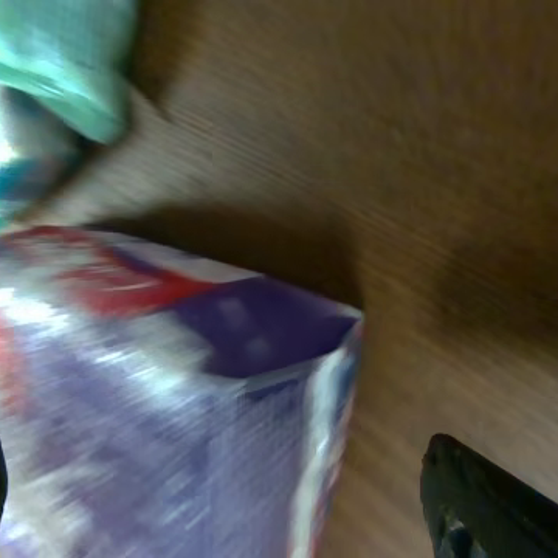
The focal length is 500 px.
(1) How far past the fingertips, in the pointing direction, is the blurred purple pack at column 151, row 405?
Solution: Along the tool axis, the blurred purple pack at column 151, row 405 sits beyond the tool tip by 0.7cm.
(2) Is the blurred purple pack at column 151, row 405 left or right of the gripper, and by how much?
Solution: The arm's lateral step to align the jaws with the blurred purple pack at column 151, row 405 is 1.1cm left.
